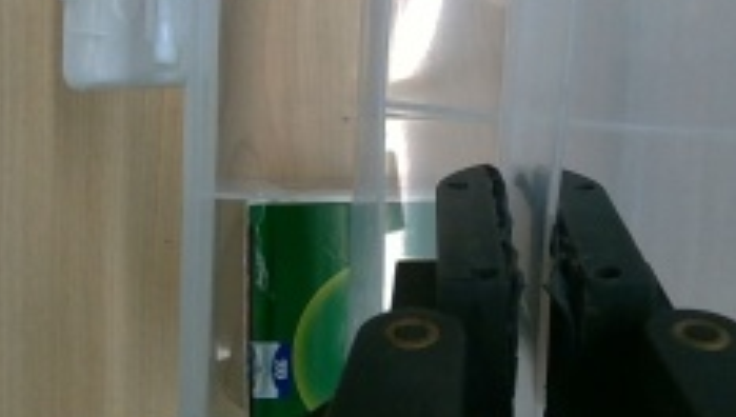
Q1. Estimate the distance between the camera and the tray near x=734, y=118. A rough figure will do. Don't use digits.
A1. Twenty centimetres.

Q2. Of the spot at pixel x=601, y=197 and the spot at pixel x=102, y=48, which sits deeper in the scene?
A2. The spot at pixel x=102, y=48.

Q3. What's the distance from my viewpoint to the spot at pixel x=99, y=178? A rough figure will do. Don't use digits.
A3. Twenty-four centimetres.

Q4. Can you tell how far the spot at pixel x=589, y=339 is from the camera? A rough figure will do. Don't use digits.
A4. Eight centimetres.

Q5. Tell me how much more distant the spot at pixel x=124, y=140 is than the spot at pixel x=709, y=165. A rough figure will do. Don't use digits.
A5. Four centimetres.

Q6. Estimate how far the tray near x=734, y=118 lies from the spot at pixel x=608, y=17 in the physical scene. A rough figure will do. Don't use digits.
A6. Five centimetres.

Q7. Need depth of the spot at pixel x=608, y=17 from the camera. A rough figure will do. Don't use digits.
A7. Nineteen centimetres.

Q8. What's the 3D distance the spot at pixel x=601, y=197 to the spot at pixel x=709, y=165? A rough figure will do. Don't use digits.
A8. Thirteen centimetres.

